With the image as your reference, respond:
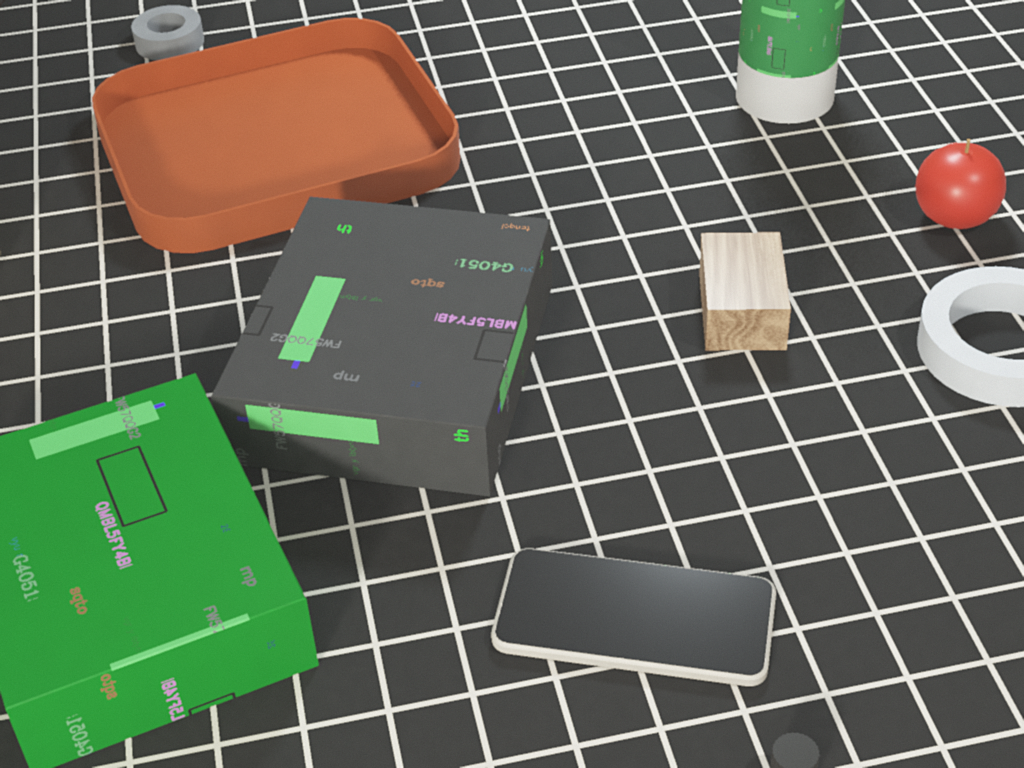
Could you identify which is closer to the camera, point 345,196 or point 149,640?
point 149,640

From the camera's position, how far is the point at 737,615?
0.903 meters

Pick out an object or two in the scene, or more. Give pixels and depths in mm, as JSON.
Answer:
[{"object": "tray", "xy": [272, 132], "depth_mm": 1277}, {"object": "block", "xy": [744, 291], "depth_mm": 1065}]

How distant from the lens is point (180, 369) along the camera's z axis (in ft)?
3.551

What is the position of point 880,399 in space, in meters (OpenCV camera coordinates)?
(0.231, 0.010, 1.036)

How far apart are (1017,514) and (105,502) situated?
522mm

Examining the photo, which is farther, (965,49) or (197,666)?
(965,49)

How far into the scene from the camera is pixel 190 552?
34.88 inches

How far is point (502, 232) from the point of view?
1082mm

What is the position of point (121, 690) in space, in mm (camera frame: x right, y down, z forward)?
(-199, 156, 842)

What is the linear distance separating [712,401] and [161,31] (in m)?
0.632

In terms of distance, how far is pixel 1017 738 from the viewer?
84.8 cm

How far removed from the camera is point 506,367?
39.08 inches

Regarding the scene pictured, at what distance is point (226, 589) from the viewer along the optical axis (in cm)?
86.6

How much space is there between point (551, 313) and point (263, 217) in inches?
8.85

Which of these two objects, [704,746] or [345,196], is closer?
[704,746]

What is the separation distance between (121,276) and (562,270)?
12.16 inches

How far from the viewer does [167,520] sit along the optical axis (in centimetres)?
90.4
